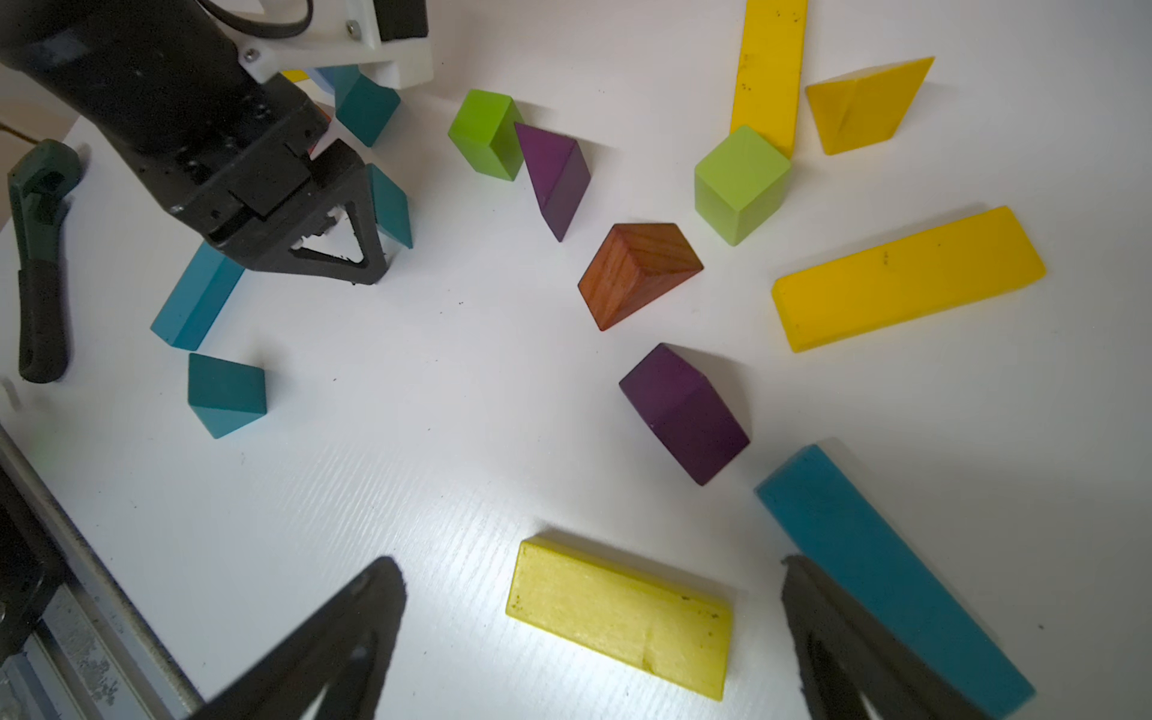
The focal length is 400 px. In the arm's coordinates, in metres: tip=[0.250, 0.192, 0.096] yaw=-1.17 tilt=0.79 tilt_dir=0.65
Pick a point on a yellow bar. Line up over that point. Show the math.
Yellow bar: pixel (617, 618)
Where the gripper would land: (636, 536)
Offset right in the picture ≈ -0.007 m
Offset up in the picture ≈ -0.026 m
Picture right, in the arm's axes = (cos(yaw), sin(yaw)) = (cos(-1.17), sin(-1.17)) = (0.390, -0.921)
Picture up, in the arm's axes = (-sin(yaw), cos(yaw)) = (0.921, 0.390)
Move = offset right × picture right + offset up × picture up = -0.007 × (0.390, -0.921) + (-0.026) × (0.921, 0.390) = (-0.027, -0.004) m
Target = tip + move = (0.250, 0.192) + (-0.027, -0.004) = (0.223, 0.188) m
Distance to move = √((-0.027)² + (-0.004)²) = 0.027 m
Already lined up (within 0.02 m)? 0.027 ≥ 0.02, so no
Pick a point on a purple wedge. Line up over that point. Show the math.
Purple wedge: pixel (683, 411)
Where the gripper would land: (636, 536)
Offset right in the picture ≈ 0.023 m
Offset up in the picture ≈ 0.048 m
Picture right, in the arm's axes = (cos(yaw), sin(yaw)) = (cos(-1.17), sin(-1.17)) = (0.390, -0.921)
Picture up, in the arm's axes = (-sin(yaw), cos(yaw)) = (0.921, 0.390)
Move = offset right × picture right + offset up × picture up = 0.023 × (0.390, -0.921) + 0.048 × (0.921, 0.390) = (0.053, -0.002) m
Target = tip + move = (0.250, 0.192) + (0.053, -0.002) = (0.303, 0.190) m
Distance to move = √(0.053² + (-0.002)²) = 0.053 m
Already lined up (within 0.02 m)? 0.053 ≥ 0.02, so no
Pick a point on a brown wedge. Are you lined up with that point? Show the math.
Brown wedge: pixel (635, 272)
Where the gripper would land: (636, 536)
Offset right in the picture ≈ 0.006 m
Offset up in the picture ≈ 0.105 m
Picture right, in the arm's axes = (cos(yaw), sin(yaw)) = (cos(-1.17), sin(-1.17)) = (0.390, -0.921)
Picture up, in the arm's axes = (-sin(yaw), cos(yaw)) = (0.921, 0.390)
Move = offset right × picture right + offset up × picture up = 0.006 × (0.390, -0.921) + 0.105 × (0.921, 0.390) = (0.099, 0.035) m
Target = tip + move = (0.250, 0.192) + (0.099, 0.035) = (0.349, 0.227) m
Distance to move = √(0.099² + 0.035²) = 0.105 m
Lined up (within 0.02 m)? 0.105 ≥ 0.02, so no
